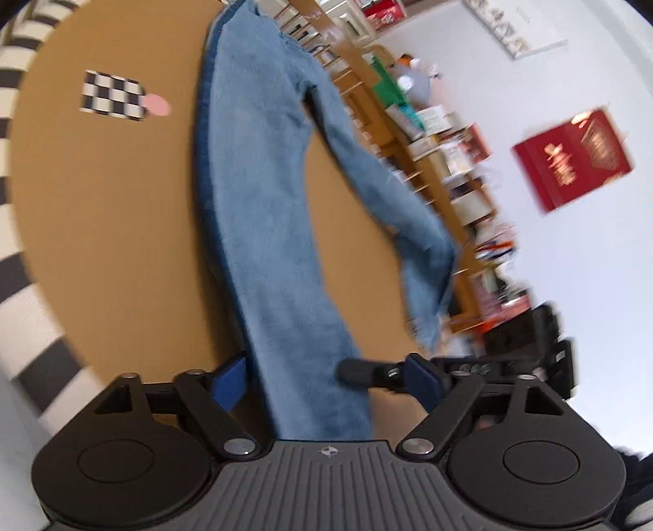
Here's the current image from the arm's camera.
depth of the surface at (548, 108) - 41.8in
nearest to cam (the surface at (399, 494)|the surface at (467, 300)) - the surface at (399, 494)
the surface at (101, 324) depth estimate - 4.3in
the surface at (500, 62) range from camera - 43.7in
the surface at (477, 184) depth (from camera) - 41.6in
the surface at (405, 146) camera depth - 43.3in
